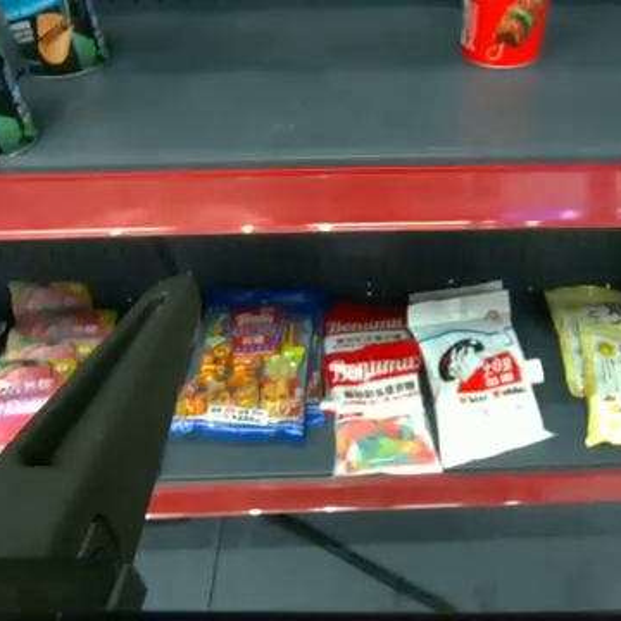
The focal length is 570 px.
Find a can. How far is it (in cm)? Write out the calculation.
Position in the image: (511, 28)
Edge pixels: (463, 34), (542, 34)
Size in pixels = 542 - 463 = 79 px
Actual size ≈ 6.2 cm
Depth = focal length × actual size / size in pixels = 570 × 6.2 / 79 = 44.7 cm
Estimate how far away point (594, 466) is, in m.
0.666
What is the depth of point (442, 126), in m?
0.382
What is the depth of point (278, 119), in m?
0.391
